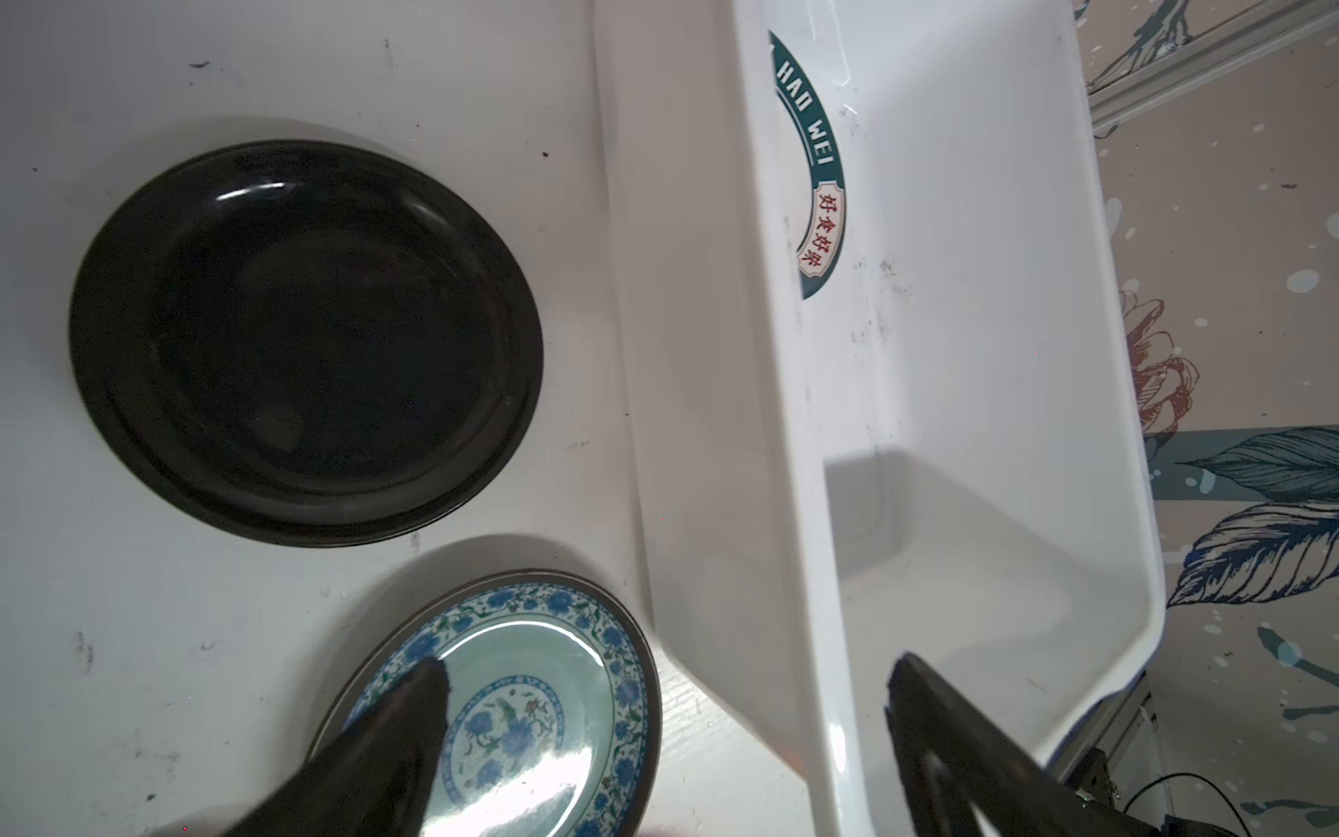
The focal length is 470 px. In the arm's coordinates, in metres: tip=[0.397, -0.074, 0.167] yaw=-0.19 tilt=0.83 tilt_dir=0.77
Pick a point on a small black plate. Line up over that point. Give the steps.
Small black plate: pixel (304, 340)
Where the gripper would land: (496, 584)
Error right in the picture ~ -0.078 m
Error up in the picture ~ 0.092 m
Picture right, in the arm's axes = (cos(yaw), sin(yaw)) = (cos(-0.19), sin(-0.19)) = (0.982, -0.189)
Picture up, in the arm's axes = (-sin(yaw), cos(yaw)) = (0.189, 0.982)
Move = error right * picture right + error up * picture up = -0.078 * (0.982, -0.189) + 0.092 * (0.189, 0.982) = (-0.059, 0.105) m
Target = tip + move = (0.397, -0.074) + (-0.059, 0.105) = (0.338, 0.031) m
Distance to move = sqrt((-0.059)**2 + 0.105**2) = 0.120 m
Lined up before moving (within 0.02 m)? 0.120 >= 0.02, so no
